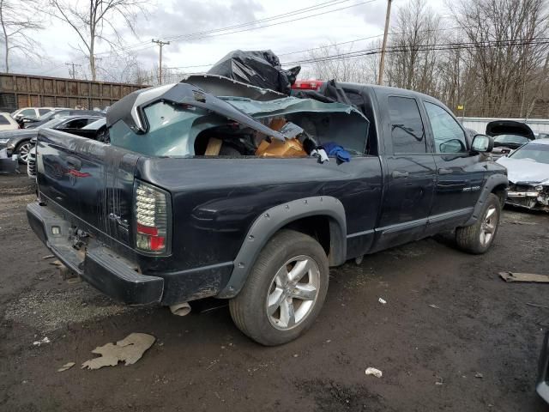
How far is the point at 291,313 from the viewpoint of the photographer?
9.95ft

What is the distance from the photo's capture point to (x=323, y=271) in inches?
124

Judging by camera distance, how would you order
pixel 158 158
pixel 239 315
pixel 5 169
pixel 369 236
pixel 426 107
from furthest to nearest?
pixel 5 169, pixel 426 107, pixel 369 236, pixel 239 315, pixel 158 158

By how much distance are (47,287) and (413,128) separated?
379 cm

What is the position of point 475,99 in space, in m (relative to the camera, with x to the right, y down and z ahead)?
(17.65, -9.30, 36.16)

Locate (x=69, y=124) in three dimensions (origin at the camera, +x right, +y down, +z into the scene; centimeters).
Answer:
(-326, -130, 655)

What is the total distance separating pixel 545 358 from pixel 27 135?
13.1m

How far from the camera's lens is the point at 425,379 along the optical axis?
2.78 meters

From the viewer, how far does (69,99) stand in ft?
75.6

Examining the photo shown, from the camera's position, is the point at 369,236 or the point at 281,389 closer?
the point at 281,389

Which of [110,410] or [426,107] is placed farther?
[426,107]

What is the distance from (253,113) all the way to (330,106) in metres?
0.76

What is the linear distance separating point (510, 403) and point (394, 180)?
1844 mm

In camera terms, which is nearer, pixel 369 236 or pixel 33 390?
pixel 33 390

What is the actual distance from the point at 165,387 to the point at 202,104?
5.82ft

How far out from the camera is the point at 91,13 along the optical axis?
105ft

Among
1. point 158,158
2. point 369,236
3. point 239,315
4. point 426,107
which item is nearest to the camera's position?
point 158,158

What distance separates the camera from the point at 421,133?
4102 millimetres

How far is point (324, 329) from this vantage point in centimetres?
336

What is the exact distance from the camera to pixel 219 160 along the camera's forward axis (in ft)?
8.15

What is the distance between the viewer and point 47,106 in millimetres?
22562

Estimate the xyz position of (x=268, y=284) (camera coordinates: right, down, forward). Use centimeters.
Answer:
(-4, 53, 276)

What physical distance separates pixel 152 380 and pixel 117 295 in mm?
674
